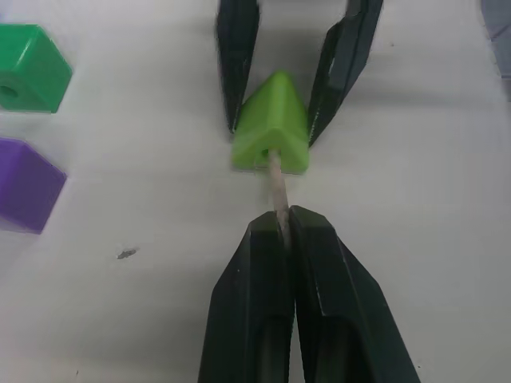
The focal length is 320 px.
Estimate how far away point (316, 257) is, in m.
0.068
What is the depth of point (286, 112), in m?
0.120
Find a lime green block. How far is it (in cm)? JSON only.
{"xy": [272, 126], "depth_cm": 11.4}
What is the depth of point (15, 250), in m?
0.127
